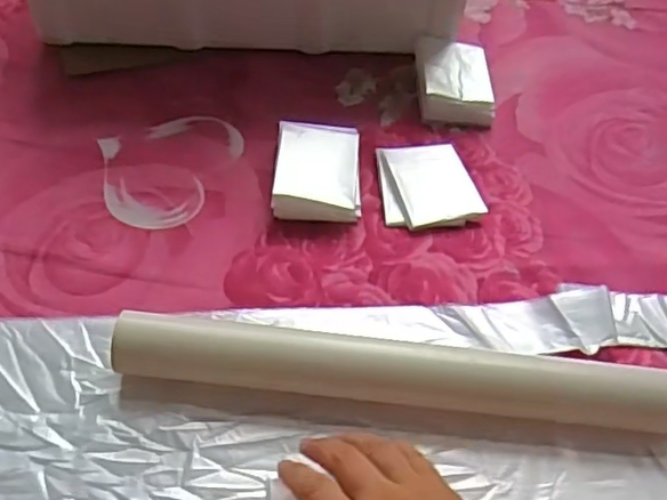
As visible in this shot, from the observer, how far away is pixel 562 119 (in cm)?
60.0

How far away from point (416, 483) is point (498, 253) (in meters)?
0.225

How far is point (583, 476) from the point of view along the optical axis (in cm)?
40.3

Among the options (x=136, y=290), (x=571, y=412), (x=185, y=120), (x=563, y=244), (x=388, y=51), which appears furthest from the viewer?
(x=388, y=51)

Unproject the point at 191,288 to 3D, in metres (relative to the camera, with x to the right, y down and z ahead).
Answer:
(-0.100, 0.027, 0.470)

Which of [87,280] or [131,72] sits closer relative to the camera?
[87,280]

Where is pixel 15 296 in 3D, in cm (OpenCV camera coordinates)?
(-21.9, 3.2, 45.9)

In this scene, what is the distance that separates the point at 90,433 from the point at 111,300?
0.316 ft

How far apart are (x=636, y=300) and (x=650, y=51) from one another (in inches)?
12.05

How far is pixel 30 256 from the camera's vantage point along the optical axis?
1.573 feet

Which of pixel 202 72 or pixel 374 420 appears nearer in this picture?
pixel 374 420

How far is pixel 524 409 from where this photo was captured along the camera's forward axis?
0.410 metres

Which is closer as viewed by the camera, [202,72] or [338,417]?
[338,417]

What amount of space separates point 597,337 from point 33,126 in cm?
47.0

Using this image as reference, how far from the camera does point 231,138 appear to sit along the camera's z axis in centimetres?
56.3

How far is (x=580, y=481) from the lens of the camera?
401 millimetres

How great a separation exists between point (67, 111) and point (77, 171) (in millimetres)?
75

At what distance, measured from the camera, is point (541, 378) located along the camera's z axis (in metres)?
0.408

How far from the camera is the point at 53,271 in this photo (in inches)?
18.68

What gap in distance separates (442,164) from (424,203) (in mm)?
44

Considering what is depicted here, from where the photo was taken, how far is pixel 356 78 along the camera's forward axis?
2.050ft

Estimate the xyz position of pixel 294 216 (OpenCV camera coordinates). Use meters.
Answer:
(-0.030, -0.025, 0.505)

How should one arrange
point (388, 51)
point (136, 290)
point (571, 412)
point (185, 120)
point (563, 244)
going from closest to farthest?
1. point (571, 412)
2. point (136, 290)
3. point (563, 244)
4. point (185, 120)
5. point (388, 51)
